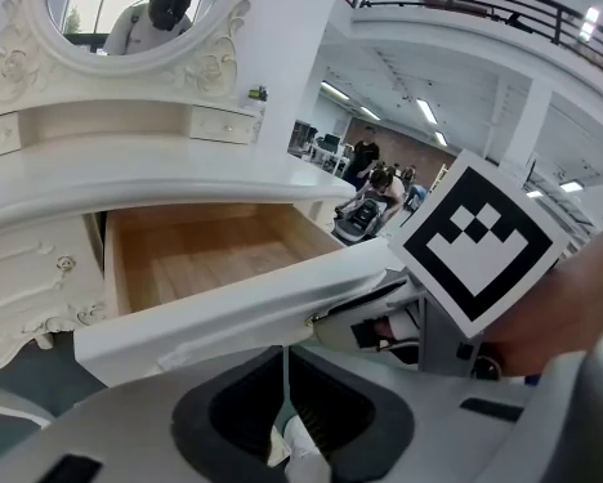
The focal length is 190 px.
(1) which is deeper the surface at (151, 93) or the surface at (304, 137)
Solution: The surface at (304, 137)
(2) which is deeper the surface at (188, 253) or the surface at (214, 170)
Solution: The surface at (188, 253)
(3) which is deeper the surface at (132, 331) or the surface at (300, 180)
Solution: The surface at (300, 180)
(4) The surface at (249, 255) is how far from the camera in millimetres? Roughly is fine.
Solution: Roughly 331 mm
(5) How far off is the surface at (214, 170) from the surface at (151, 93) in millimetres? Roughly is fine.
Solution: Roughly 374 mm
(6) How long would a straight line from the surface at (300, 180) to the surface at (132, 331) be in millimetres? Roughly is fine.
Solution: Roughly 307 mm
